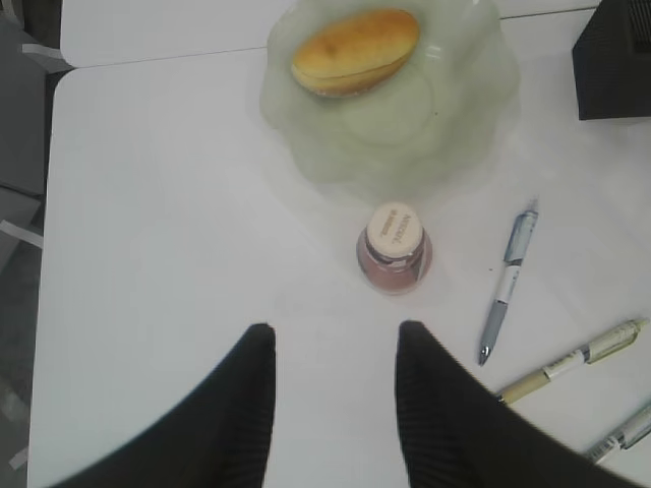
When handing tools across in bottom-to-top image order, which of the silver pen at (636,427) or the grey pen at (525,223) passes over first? the silver pen
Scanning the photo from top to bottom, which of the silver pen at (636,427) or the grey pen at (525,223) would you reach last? the silver pen
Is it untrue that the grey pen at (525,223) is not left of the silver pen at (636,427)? yes
